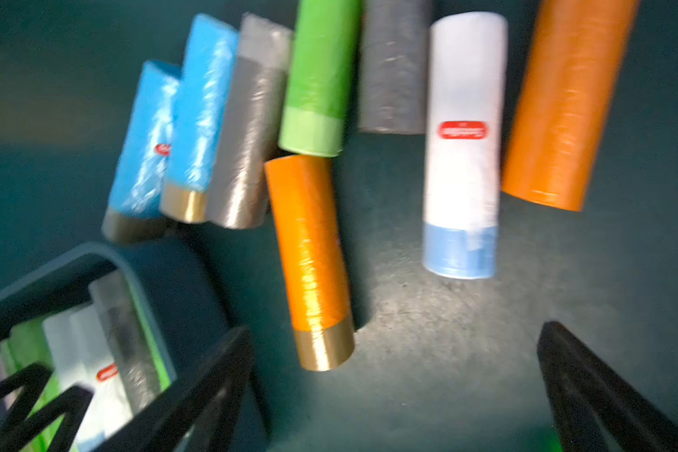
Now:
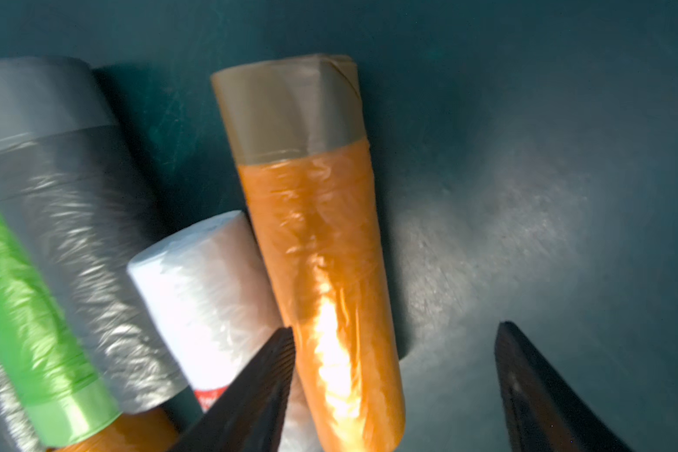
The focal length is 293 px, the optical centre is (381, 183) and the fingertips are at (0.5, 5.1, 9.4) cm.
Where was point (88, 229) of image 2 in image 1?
out of view
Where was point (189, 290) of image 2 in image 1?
[483, 40]
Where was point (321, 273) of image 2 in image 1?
[599, 42]
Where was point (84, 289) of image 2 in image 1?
[401, 26]
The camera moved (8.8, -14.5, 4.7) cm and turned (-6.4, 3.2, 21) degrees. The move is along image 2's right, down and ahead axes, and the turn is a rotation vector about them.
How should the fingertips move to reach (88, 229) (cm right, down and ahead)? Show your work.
In image 1: out of view, so can't triangulate
Estimated depth ≈ 11.8 cm
Right of the camera = (x - centre x) × depth / focal length = (88 - 381) × 11.8 / 293 = -11.8 cm
Down from the camera = (y - centre y) × depth / focal length = (229 - 183) × 11.8 / 293 = 1.9 cm
Offset = (right, down, depth) - fingertips = (-11.8, 1.9, 11.8) - (0.5, 5.1, 9.4) = (-12.3, -3.2, 2.4) cm
Between the fingers? no
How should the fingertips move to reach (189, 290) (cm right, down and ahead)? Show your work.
In image 1: (483, 40)
Lens distortion: small
Corrected for the turn = (483, 40) rotated by (6.4, -3.2, -21) degrees = (405, -27)
Shift in y = -27 - 290 = -317 px
Pixels from centre = -27 - 183 = -210 px
Depth = (focal length × move down - pixels from centre × move ahead) / shift = (293 × (-14.5) - (-210) × 4.7) / (-317) = (-4248.5 - (-987)) / (-317) = -3261.5 / (-317) = 10.3 cm
Right of the camera ≈ -6.8 cm
Down from the camera ≈ 3.5 cm
Offset = (right, down, depth) - fingertips = (-6.8, 3.5, 10.3) - (0.5, 5.1, 9.4) = (-7.3, -1.6, 0.9) cm
Between the fingers? no
